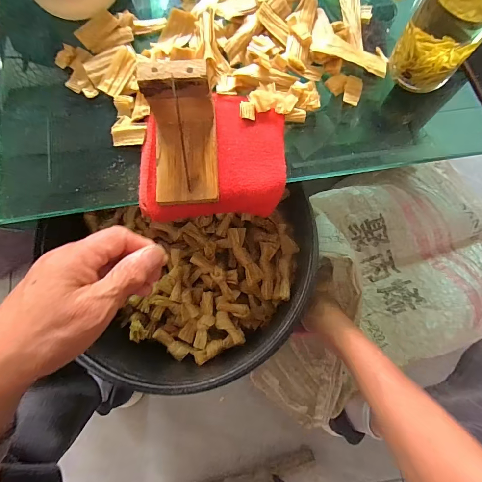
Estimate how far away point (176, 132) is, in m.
0.270
